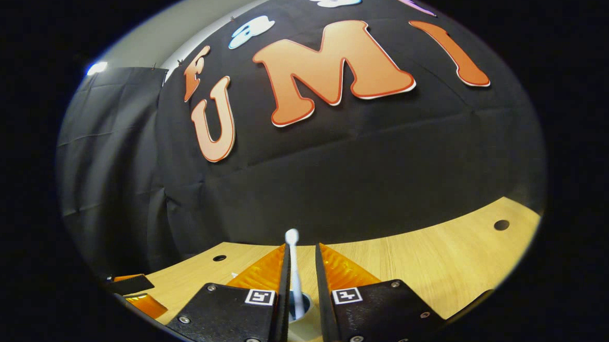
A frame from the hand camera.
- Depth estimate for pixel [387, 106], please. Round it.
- 0.30 m
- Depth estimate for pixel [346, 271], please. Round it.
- 0.09 m
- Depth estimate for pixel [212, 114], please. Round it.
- 0.50 m
